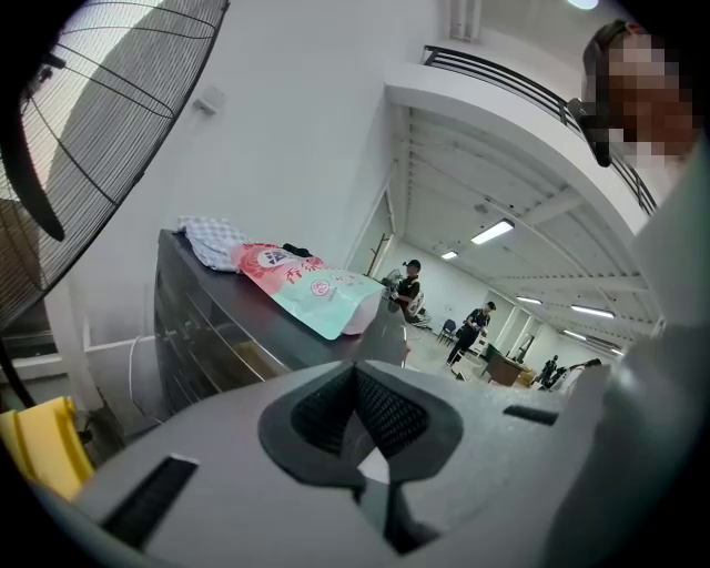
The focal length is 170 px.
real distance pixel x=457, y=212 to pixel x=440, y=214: 449 mm
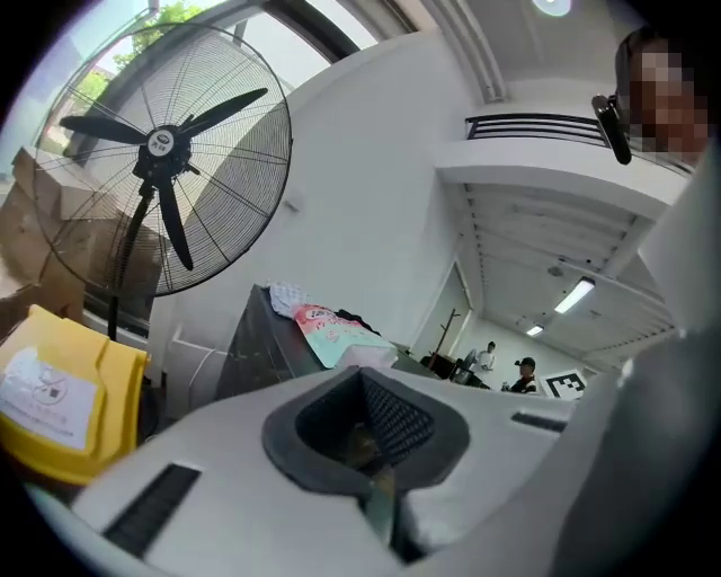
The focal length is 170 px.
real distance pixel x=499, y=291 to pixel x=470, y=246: 1761 mm
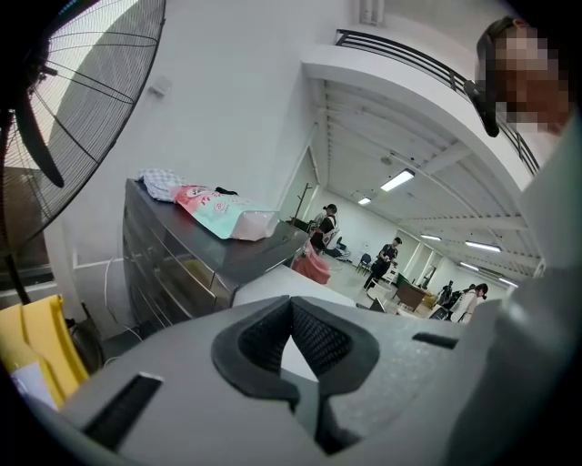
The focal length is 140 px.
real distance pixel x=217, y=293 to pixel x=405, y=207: 5195 mm
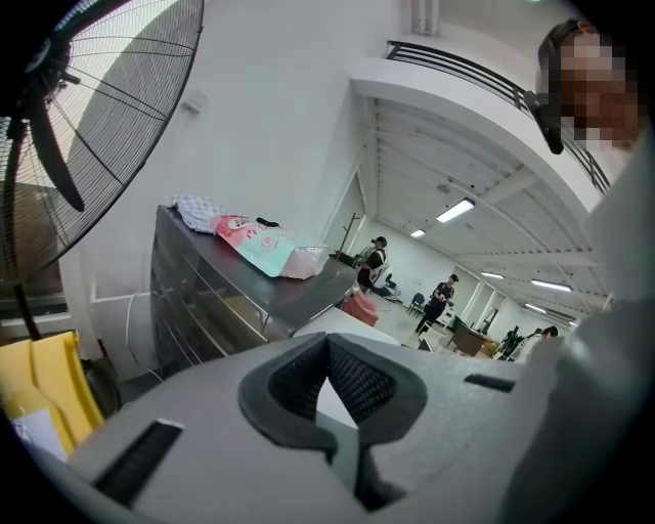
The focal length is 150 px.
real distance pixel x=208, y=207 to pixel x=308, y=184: 1148 mm
